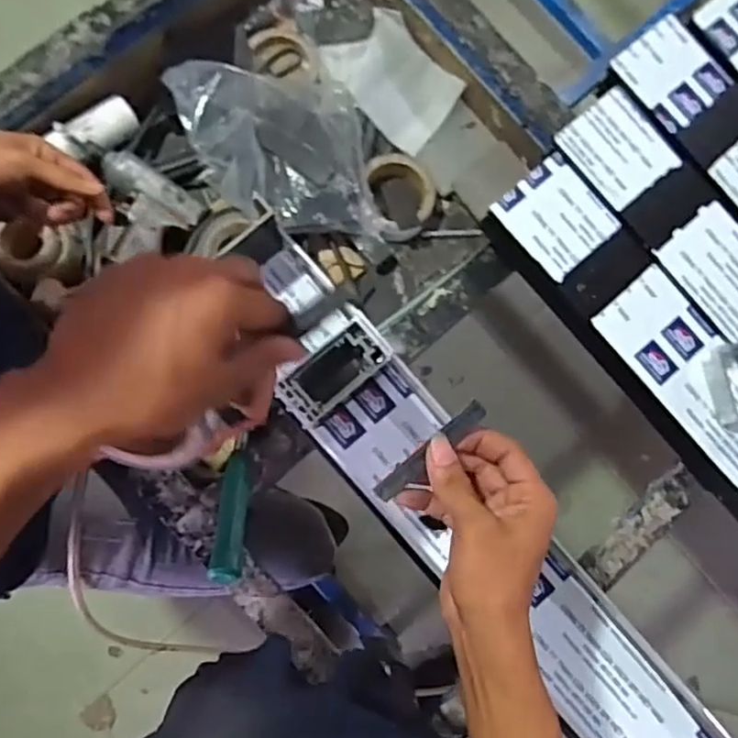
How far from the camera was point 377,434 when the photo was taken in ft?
2.21

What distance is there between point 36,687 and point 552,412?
4.022ft

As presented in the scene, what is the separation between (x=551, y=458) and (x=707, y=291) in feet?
2.82

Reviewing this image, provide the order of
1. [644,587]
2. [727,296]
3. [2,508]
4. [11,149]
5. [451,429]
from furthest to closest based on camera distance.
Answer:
[644,587] > [727,296] > [11,149] > [451,429] > [2,508]

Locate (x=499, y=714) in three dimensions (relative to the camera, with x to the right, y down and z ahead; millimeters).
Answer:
(81, 215, 388)

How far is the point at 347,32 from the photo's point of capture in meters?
0.92

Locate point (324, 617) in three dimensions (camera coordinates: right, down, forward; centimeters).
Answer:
(-8.2, 46.9, 121.8)

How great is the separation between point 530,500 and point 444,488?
57 mm

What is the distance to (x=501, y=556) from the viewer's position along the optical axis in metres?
0.39

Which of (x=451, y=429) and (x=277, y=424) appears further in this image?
(x=277, y=424)

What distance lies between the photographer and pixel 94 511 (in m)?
0.71

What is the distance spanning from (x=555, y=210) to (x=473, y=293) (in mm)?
122

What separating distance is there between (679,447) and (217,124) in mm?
625

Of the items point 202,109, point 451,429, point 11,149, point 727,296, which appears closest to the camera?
point 451,429

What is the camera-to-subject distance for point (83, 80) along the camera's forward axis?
82.0cm

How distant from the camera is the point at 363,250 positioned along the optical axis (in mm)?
855

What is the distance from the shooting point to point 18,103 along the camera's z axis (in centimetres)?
80.1

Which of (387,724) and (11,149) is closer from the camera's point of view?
(387,724)

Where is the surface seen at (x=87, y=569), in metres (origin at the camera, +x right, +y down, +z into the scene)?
(-0.297, 0.216, 0.716)

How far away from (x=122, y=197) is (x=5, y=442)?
544 mm

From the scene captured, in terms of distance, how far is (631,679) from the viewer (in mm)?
618

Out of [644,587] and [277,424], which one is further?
[644,587]

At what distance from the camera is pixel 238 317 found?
0.38 m
